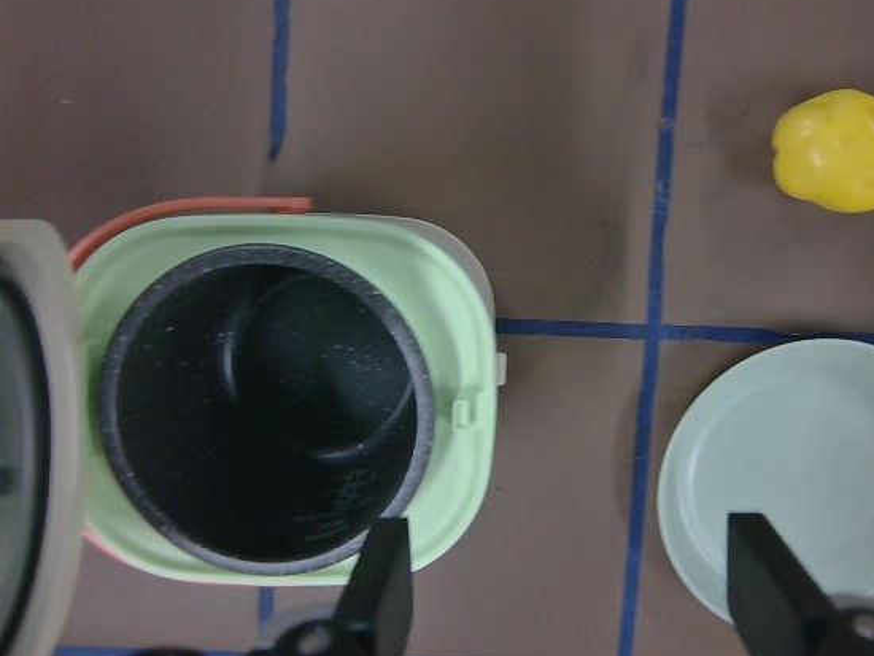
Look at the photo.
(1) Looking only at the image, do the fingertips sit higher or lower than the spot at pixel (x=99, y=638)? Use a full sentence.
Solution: In the image, the fingertips appear higher than the spot at pixel (x=99, y=638).
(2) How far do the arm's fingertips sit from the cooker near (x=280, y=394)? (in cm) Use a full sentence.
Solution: The gap between the jaw tips and the cooker near (x=280, y=394) is about 28.0cm.
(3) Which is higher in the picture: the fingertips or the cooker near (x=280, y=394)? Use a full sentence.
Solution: In the picture, the cooker near (x=280, y=394) appears higher than the fingertips.
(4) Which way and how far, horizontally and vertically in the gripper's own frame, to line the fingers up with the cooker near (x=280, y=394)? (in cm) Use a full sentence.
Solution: The alignment correction needed for the cooker near (x=280, y=394) in the end effector's frame is 14.0cm left and 2.6cm down.
